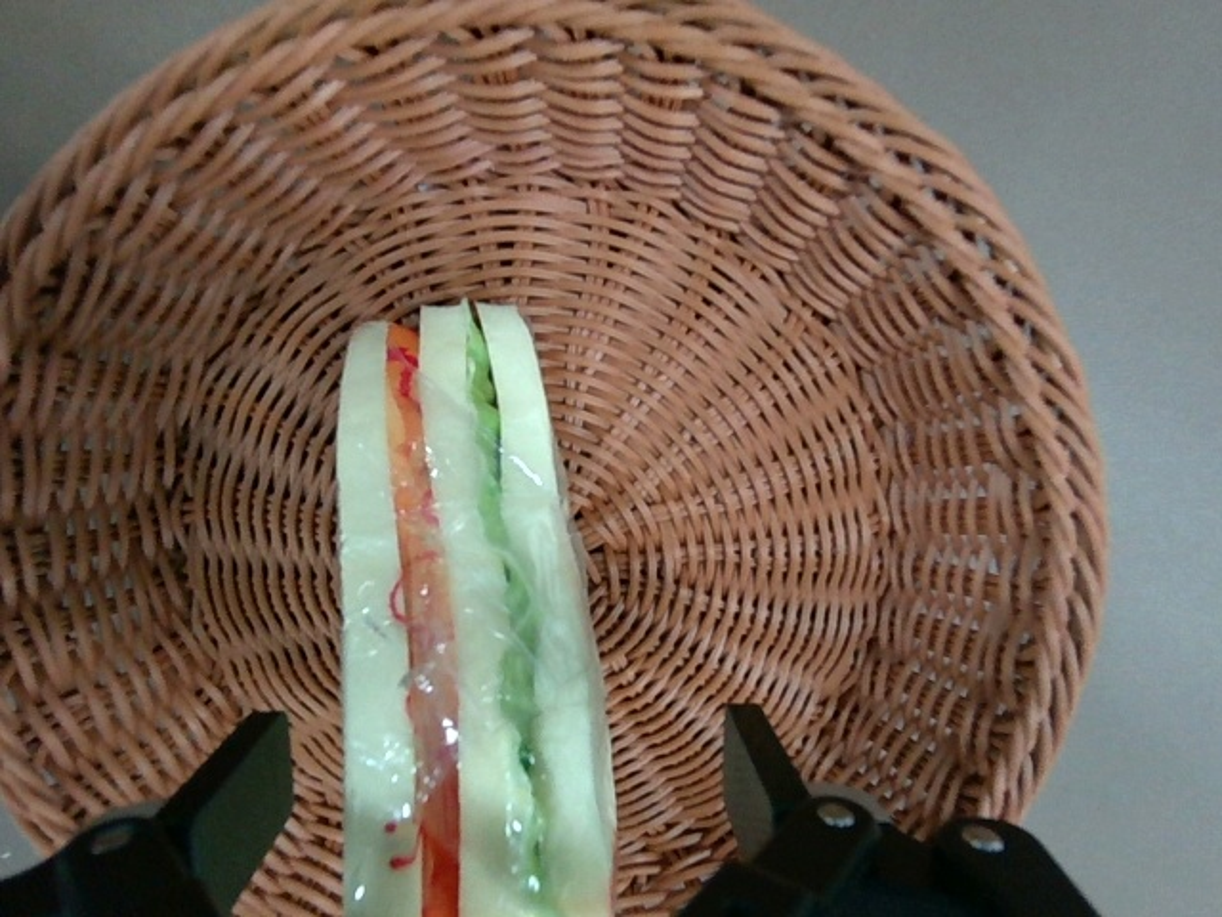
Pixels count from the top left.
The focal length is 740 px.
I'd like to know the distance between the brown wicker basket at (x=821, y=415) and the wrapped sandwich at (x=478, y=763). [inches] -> My estimate is 5.5 inches.
